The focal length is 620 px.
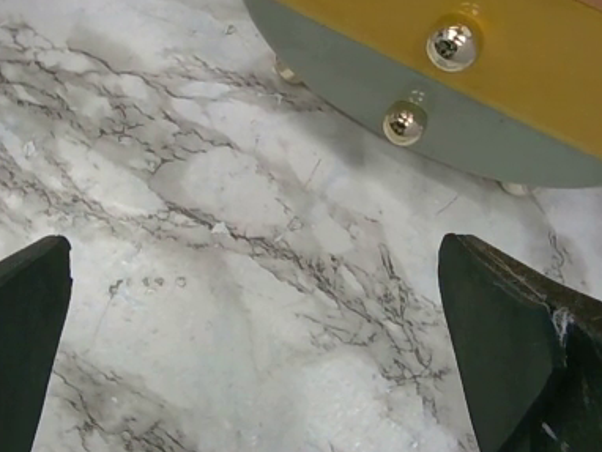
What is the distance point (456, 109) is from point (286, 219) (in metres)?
0.117

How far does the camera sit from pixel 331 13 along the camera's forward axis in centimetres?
27.8

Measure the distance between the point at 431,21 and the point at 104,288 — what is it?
22.0cm

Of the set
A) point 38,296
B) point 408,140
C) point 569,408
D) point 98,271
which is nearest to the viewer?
point 569,408

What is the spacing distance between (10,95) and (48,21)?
0.056 metres

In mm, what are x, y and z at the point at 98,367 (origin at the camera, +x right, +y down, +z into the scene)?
(-107, 74, 330)

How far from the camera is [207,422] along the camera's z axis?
329 millimetres

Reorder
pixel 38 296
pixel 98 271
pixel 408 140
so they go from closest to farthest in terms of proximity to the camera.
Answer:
1. pixel 38 296
2. pixel 408 140
3. pixel 98 271

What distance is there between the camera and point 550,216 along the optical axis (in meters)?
0.378

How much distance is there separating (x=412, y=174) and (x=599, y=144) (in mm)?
123

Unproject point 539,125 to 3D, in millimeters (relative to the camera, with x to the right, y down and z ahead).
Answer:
(108, -46, 280)

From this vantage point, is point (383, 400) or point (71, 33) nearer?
point (383, 400)

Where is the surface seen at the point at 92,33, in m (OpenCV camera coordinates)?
(-0.134, -0.123, 0.383)

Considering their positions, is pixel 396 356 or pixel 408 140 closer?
pixel 408 140

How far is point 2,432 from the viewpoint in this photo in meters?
0.113

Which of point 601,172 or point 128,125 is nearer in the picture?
point 601,172

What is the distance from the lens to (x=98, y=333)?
33.5 centimetres

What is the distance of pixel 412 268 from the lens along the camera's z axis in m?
0.362

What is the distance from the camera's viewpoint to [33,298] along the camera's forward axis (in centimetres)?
12.6

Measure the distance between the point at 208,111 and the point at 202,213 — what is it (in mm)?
66

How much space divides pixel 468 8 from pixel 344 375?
0.200 meters

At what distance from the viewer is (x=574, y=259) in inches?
14.67

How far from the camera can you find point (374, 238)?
0.364 metres
